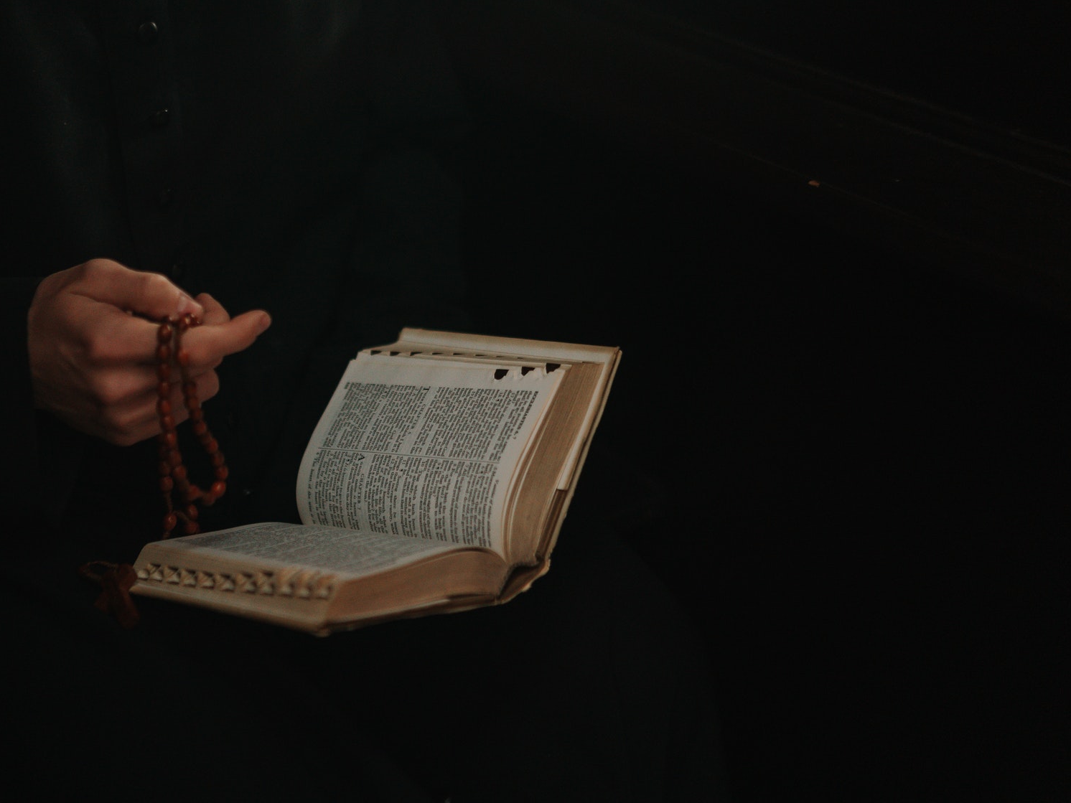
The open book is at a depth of 0.609 metres.
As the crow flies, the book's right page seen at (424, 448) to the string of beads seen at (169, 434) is 0.119 metres.
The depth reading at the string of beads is 0.615 metres.
